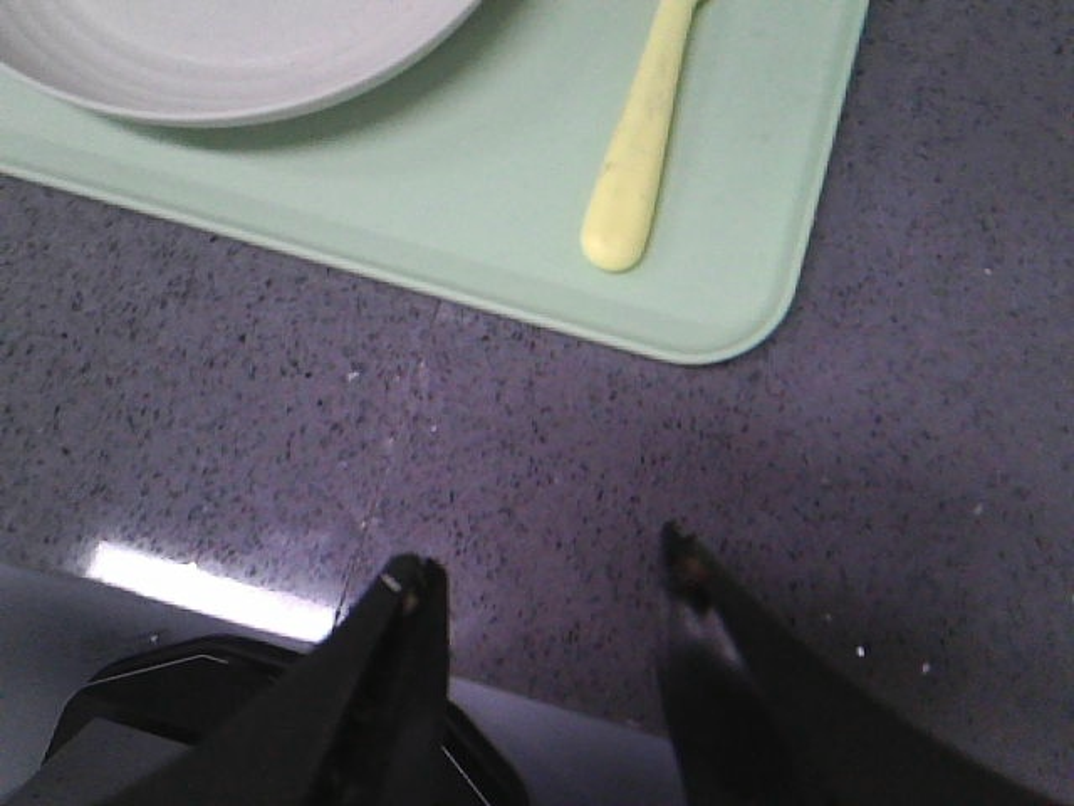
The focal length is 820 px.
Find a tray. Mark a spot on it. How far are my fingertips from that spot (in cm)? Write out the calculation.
Where the fingertips would meet: pixel (552, 610), depth ≈ 11.7 cm
Tray: pixel (445, 183), depth ≈ 28.7 cm
Forward = object depth − fingertip depth = 28.7 − 11.7 = 17.0 cm
Right of the fingertips ≈ -3.3 cm
Down from the fingertips ≈ -10.1 cm
Distance = √(forward² + right² + down²) = √(17.0² + (-3.3)² + (-10.1)²) = 20.0 cm
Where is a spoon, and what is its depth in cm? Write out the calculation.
Location: (616, 225)
Edges: (616, 126), (666, 139)
Size in the image = √((666 − 616)² + (139 − 126)²) = 52 px
Actual size ≈ 1.8 cm
Depth = focal length × actual size ÷ size in the image = 820 × 1.8 ÷ 52 = 28.4 cm
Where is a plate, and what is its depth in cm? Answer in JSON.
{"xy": [173, 62], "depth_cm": 29.5}
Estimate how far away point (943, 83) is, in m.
0.297
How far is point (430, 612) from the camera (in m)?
0.105
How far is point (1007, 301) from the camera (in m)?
0.279
